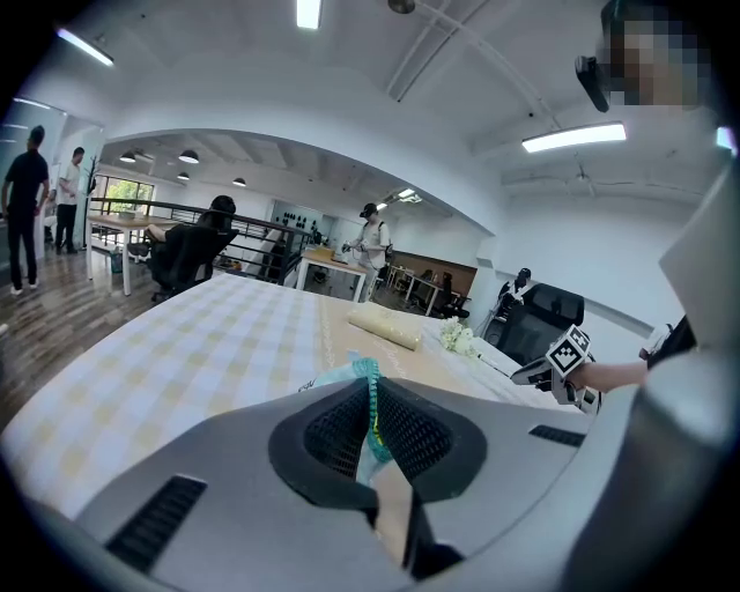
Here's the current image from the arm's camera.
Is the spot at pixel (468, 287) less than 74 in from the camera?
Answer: No
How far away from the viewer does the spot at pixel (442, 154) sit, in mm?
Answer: Approximately 2412 mm
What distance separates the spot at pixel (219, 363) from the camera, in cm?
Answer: Approximately 22.4 cm
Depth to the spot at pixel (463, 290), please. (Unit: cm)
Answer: Approximately 380.5 cm
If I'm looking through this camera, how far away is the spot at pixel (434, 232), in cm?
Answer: Approximately 464.2 cm
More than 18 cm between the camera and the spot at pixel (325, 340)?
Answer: Yes
